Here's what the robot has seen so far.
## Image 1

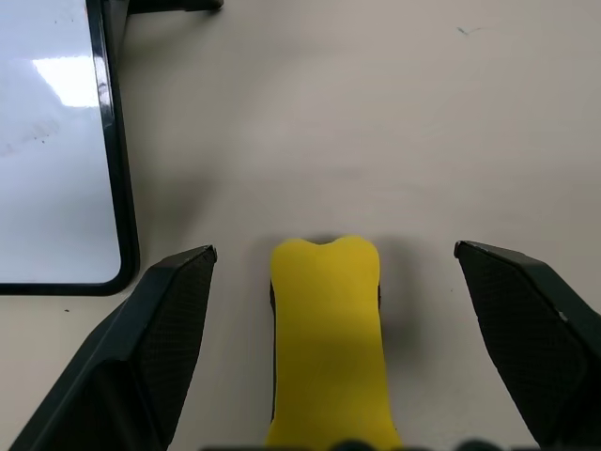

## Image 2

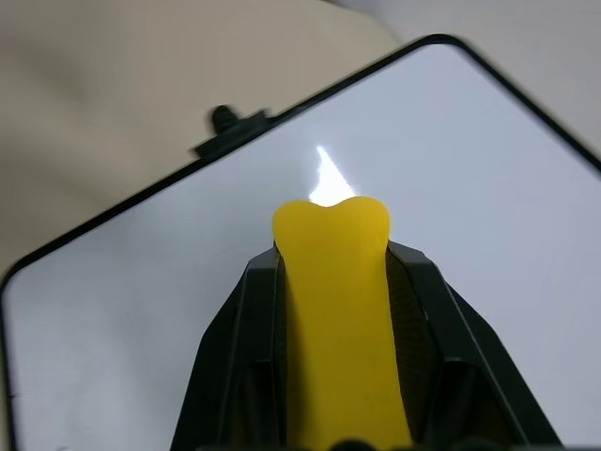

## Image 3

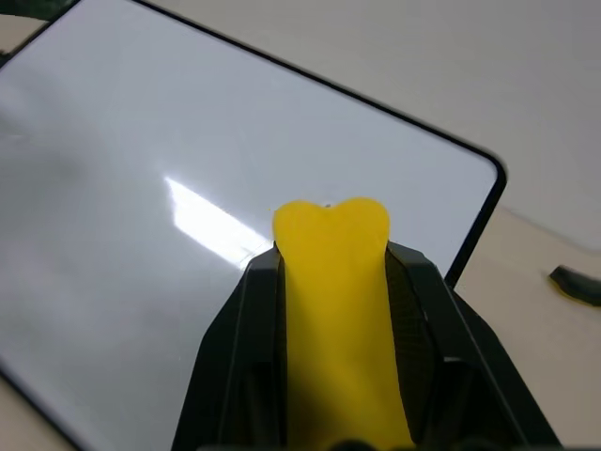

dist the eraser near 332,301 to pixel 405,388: 2.6 cm
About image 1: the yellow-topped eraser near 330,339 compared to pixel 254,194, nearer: the yellow-topped eraser near 330,339
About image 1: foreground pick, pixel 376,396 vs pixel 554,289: pixel 554,289
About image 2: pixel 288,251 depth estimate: 9.5 cm
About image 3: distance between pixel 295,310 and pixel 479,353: 4.3 cm
